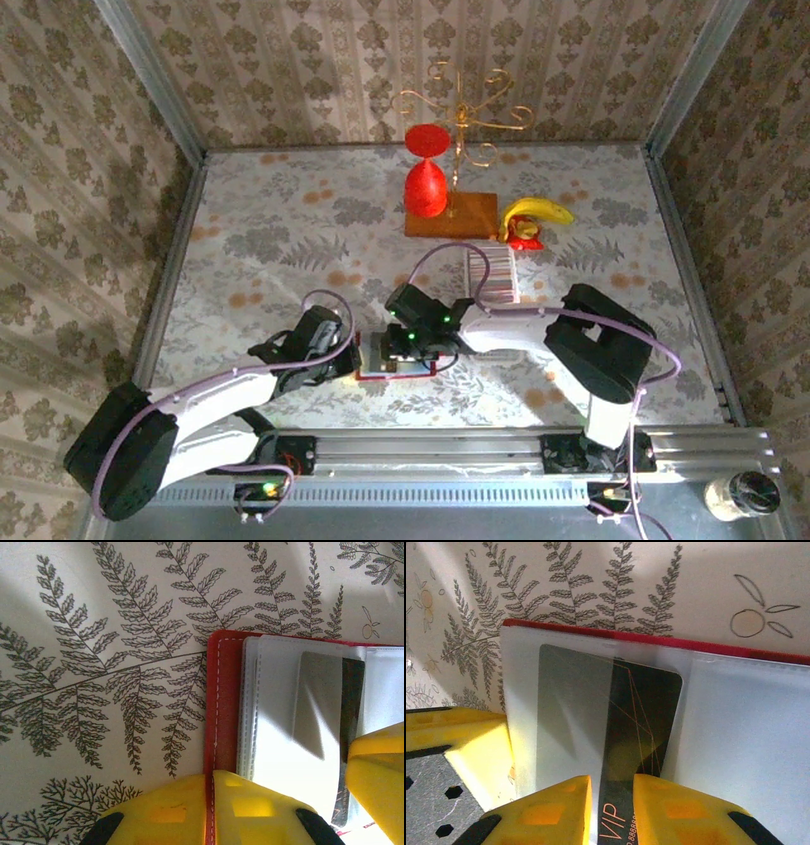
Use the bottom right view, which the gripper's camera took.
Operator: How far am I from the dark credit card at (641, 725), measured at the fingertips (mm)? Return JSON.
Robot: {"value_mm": 27}
